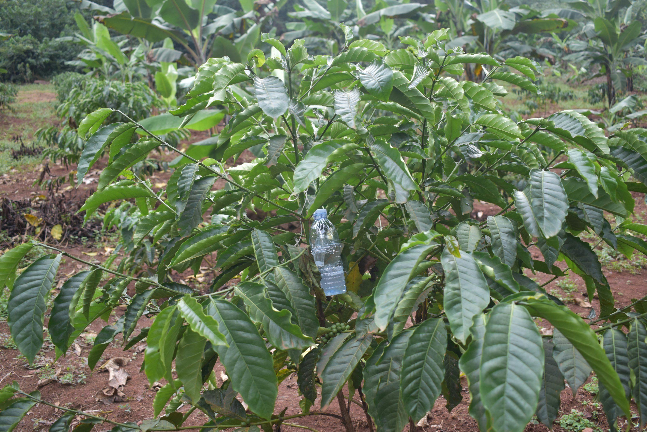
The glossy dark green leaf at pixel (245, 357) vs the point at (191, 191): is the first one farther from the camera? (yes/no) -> No
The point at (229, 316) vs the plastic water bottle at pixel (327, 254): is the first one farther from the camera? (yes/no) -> No
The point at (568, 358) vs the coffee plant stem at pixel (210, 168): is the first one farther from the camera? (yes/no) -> No
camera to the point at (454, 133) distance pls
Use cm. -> 133.5 cm
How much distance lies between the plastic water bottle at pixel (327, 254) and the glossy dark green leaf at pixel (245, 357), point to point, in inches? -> 18.7 in
